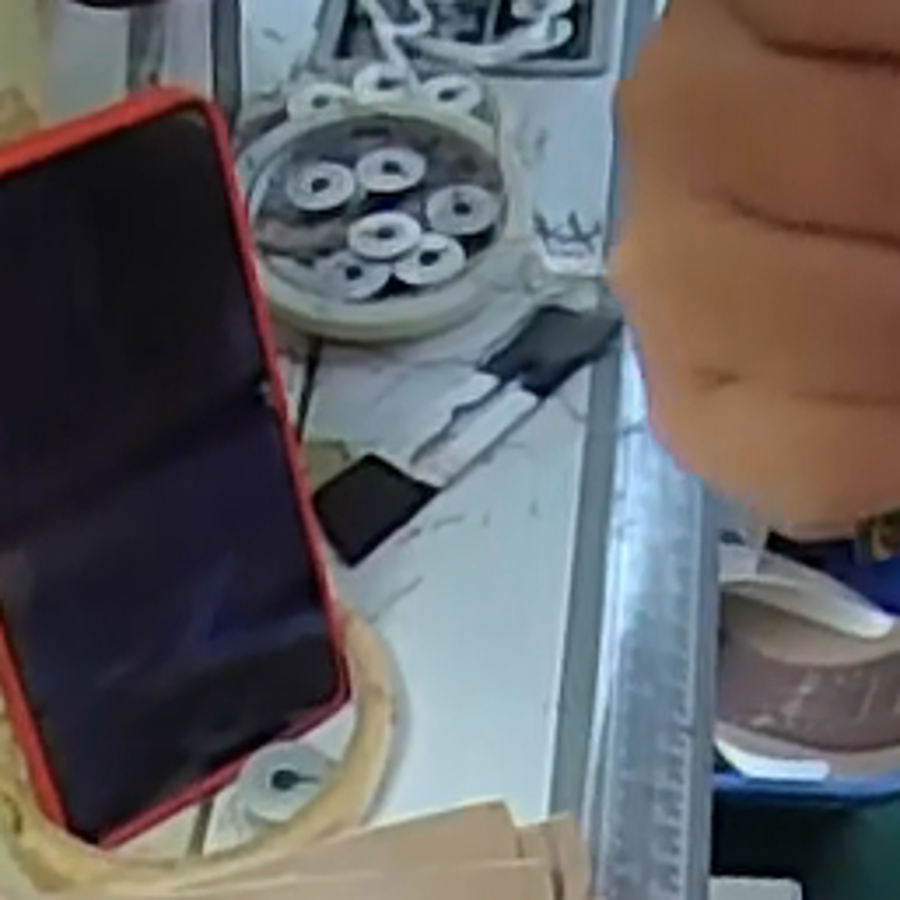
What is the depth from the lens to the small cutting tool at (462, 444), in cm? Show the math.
Edge pixels: (324, 538), (611, 306)
Physical span parallel to the image plane ≈ 10.3 cm
Span in pixels = √((611 − 324)² + (538 − 306)²) = 369 px
Focal length ≈ 2000 px
Depth = focal length × physical span / span in pixels = 2000 × 10.3 / 369 = 55.8 cm
